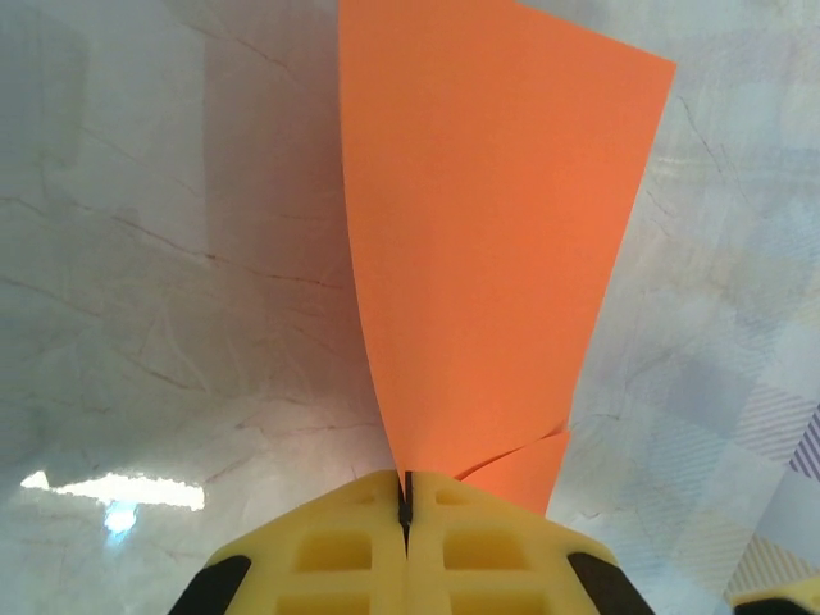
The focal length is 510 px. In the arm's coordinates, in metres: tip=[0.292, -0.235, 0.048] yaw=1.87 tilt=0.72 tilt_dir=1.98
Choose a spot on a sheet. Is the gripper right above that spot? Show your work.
Sheet: at (493, 244)
Where the gripper would land: (318, 427)
Gap right in the image ≈ 0.051 m
Gap up in the image ≈ 0.034 m
Image right, in the arm's axes = (cos(yaw), sin(yaw)) = (cos(1.87), sin(1.87)) = (-0.295, 0.956)
Image up, in the arm's axes = (-sin(yaw), cos(yaw)) = (-0.956, -0.295)
Move = gap right × image right + gap up × image up = 0.051 × (-0.295, 0.956) + 0.034 × (-0.956, -0.295) = (-0.048, 0.039) m
Goal = tip + move = (0.292, -0.235) + (-0.048, 0.039) = (0.244, -0.196) m
Length of the move = √((-0.048)² + 0.039²) = 0.062 m
Lined up (within 0.02 m)? 0.062 ≥ 0.02, so no
